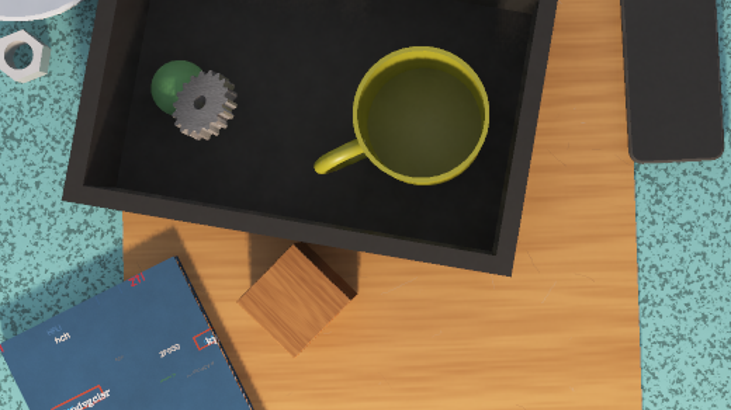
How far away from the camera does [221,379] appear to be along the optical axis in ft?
2.659

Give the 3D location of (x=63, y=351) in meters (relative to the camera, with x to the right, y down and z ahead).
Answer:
(-0.213, 0.104, 0.819)

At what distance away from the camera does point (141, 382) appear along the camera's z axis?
2.673 ft

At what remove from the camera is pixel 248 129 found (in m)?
0.818

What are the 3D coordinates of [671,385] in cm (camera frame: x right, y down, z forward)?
(22.2, 13.2, 79.9)

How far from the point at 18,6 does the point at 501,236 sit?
1.257 ft

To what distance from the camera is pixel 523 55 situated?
31.58 inches

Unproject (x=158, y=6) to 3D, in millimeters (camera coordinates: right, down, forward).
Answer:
(-150, -145, 823)

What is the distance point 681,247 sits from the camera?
2.621 feet

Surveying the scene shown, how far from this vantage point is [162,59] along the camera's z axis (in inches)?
32.38

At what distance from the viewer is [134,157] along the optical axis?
82.4 centimetres

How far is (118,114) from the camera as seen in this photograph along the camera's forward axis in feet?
2.625

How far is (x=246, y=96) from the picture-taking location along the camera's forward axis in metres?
0.818
